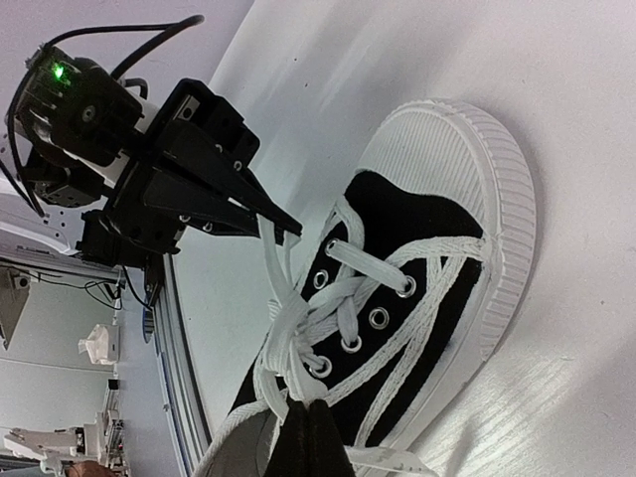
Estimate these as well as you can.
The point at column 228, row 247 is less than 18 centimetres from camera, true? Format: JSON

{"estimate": false}

